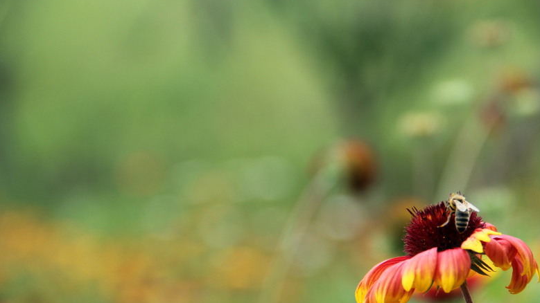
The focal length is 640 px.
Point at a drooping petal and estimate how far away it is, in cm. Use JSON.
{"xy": [387, 292], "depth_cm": 19.0}
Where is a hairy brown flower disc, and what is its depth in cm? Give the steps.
Location: (437, 230)
Edge pixels: (405, 236), (482, 221)
Span in pixels = √((482 − 405)² + (236 − 221)²) = 78 px
Real span ≈ 2.9 cm
Distance = focal length × real span ÷ span in pixels = 640 × 2.9 ÷ 78 = 23.8 cm
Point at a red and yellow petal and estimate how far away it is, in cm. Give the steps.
Location: (514, 259)
Edge pixels: (495, 236), (529, 282)
Span in pixels = √((529 − 495)² + (282 − 236)²) = 57 px
Real span ≈ 1.7 cm
Distance = focal length × real span ÷ span in pixels = 640 × 1.7 ÷ 57 = 19.1 cm
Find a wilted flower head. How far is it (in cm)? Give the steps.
Location: (442, 260)
Edge pixels: (358, 284), (522, 240)
Span in pixels = √((522 − 358)² + (284 − 240)²) = 170 px
Real span ≈ 5.2 cm
Distance = focal length × real span ÷ span in pixels = 640 × 5.2 ÷ 170 = 19.6 cm
